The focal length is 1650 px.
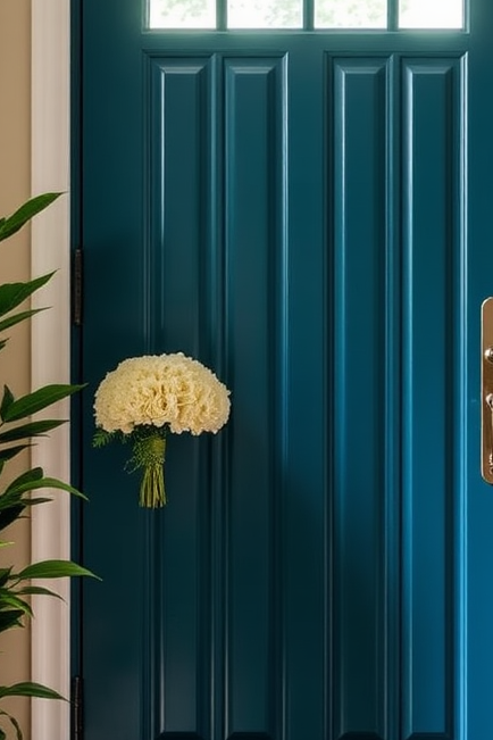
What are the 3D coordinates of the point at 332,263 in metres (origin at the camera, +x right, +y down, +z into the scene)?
(0.18, -0.23, 3.48)

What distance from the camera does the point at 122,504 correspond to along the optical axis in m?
3.52

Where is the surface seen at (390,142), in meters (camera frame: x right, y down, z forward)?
(0.30, -0.48, 3.45)

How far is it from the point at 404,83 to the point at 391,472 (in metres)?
0.82

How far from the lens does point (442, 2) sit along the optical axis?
344 cm

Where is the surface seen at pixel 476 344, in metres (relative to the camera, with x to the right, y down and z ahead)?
(0.49, -0.05, 3.47)

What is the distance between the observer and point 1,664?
355 cm

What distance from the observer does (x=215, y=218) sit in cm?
348

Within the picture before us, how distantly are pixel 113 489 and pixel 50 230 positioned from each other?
563 mm

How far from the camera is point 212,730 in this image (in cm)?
355

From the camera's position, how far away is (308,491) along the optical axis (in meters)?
3.51

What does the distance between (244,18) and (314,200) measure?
16.3 inches

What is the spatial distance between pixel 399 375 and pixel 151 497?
578 millimetres

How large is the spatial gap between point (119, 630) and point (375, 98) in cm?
125

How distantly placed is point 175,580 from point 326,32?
47.3 inches

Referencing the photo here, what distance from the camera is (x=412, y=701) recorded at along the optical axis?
139 inches

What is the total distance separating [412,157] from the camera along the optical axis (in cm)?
345

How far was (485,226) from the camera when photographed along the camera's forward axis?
11.3 ft
